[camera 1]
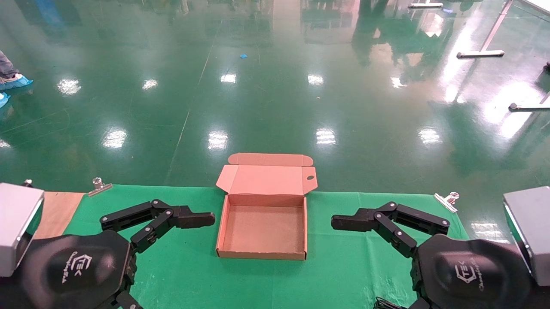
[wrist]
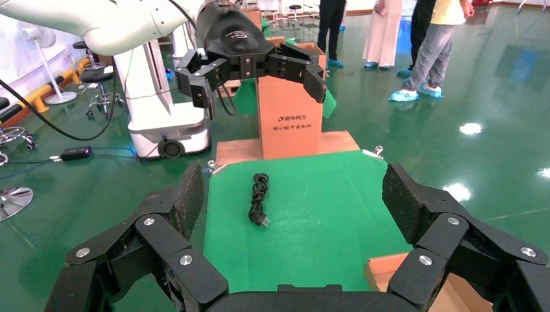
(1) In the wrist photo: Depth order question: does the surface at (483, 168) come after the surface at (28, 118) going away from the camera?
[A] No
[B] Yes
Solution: [A] No
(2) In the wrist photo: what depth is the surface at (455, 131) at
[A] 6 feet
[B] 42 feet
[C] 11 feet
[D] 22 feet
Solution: [A] 6 feet
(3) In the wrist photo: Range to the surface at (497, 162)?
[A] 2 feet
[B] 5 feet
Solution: [B] 5 feet
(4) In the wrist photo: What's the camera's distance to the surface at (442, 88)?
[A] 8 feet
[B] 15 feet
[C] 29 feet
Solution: [A] 8 feet
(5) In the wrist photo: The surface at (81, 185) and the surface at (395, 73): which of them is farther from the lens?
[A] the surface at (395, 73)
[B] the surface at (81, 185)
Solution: [A] the surface at (395, 73)
